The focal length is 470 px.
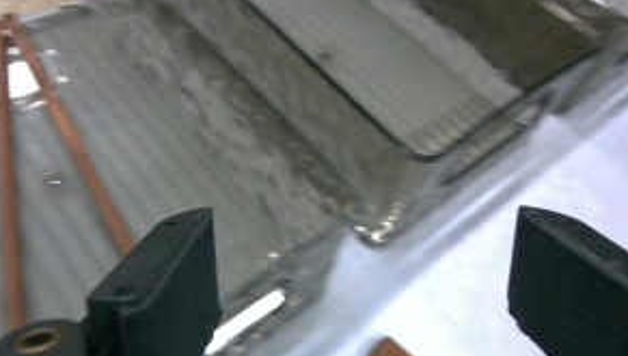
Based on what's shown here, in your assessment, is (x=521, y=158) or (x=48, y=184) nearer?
(x=48, y=184)

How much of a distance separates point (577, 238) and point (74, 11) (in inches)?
13.19

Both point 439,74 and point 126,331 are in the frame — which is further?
point 439,74

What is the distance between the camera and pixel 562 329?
0.269 ft

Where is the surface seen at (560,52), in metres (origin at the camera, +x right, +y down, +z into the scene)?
(0.141, -0.072, 0.268)

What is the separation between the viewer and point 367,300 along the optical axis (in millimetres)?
225

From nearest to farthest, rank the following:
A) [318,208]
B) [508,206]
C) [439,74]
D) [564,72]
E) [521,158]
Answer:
1. [318,208]
2. [564,72]
3. [508,206]
4. [521,158]
5. [439,74]

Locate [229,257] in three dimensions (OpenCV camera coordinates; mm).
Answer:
(-41, 39, 227)

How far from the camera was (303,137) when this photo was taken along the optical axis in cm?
18.0

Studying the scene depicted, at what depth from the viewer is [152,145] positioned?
261mm

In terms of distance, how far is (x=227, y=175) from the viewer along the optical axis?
0.255 metres

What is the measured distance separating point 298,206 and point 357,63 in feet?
0.501

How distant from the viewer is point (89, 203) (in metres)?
0.234

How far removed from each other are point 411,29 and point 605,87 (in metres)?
0.156

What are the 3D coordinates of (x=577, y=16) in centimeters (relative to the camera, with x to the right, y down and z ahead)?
(16.1, -9.9, 28.5)

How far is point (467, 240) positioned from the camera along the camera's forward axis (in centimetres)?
25.4

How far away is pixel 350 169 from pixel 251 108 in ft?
0.178

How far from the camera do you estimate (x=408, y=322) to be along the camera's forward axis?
22.1 cm

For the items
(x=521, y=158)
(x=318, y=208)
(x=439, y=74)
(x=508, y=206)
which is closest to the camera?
(x=318, y=208)

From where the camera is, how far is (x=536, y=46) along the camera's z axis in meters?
0.278

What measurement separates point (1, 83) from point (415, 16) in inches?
10.61

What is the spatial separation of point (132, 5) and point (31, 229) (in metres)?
0.126

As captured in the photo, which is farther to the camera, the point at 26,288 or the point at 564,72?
the point at 564,72
